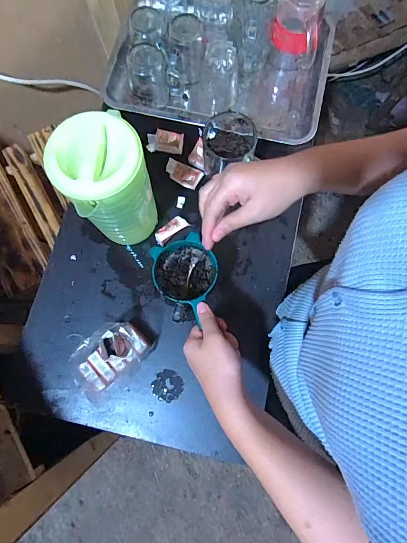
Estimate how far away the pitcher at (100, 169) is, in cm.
46.9
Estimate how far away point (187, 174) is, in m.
0.567
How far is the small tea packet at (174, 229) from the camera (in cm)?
53.9
